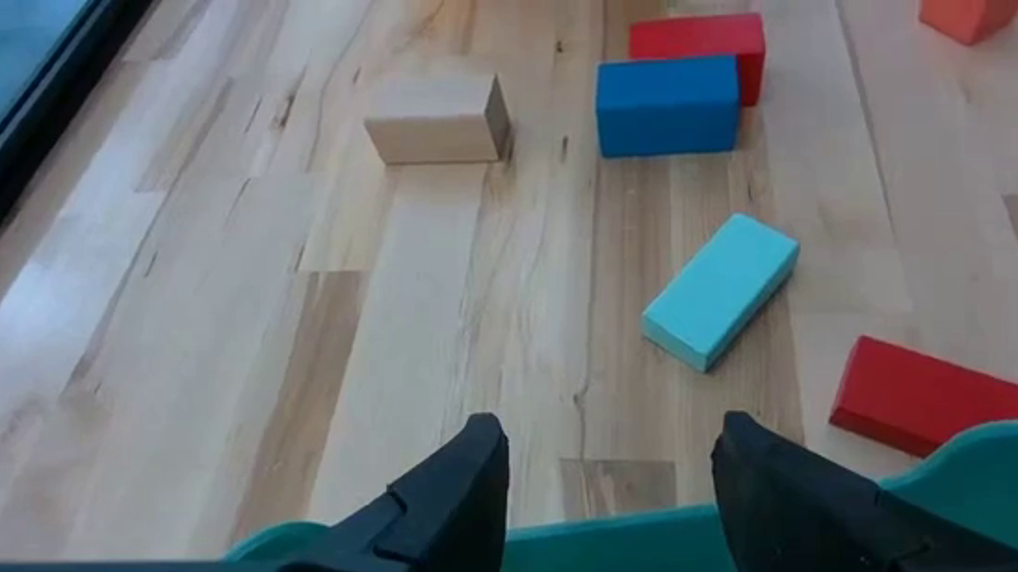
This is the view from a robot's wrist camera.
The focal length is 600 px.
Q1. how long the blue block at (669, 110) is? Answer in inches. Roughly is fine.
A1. 2 inches

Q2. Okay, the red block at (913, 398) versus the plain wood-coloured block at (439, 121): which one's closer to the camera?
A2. The red block

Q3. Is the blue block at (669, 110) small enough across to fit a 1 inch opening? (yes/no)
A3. No

